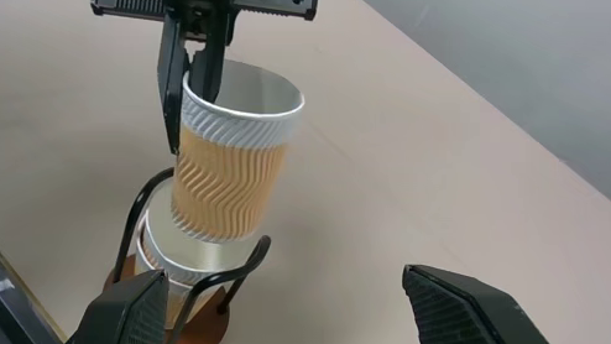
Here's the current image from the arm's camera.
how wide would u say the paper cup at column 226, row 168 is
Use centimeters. 5.6 cm
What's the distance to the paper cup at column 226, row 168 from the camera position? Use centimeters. 25.1 cm
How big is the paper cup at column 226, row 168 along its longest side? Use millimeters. 101 mm
